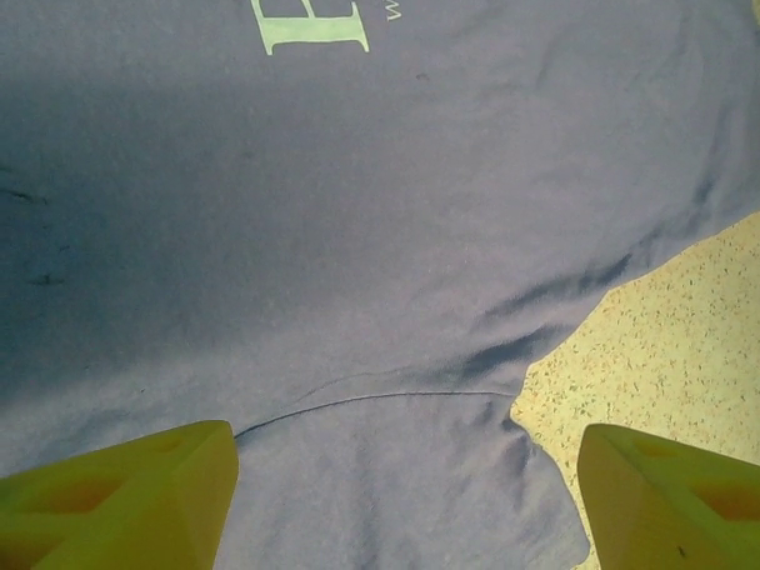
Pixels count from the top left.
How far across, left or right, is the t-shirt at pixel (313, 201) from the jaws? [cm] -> 3.7 to the left
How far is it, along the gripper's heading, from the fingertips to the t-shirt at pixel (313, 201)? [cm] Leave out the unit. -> 11.4
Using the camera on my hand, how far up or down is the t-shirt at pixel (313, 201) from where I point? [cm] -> 1.0 up
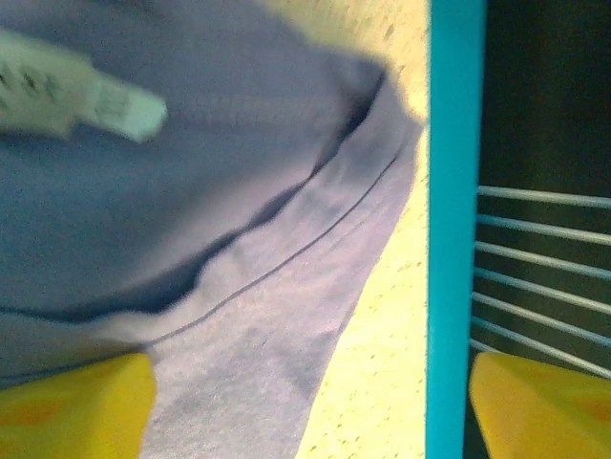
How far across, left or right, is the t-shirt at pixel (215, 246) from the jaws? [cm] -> 3.5 to the left
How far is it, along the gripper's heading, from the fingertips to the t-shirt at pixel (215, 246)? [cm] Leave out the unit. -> 5.4
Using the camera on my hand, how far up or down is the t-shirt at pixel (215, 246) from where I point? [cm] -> 0.7 up
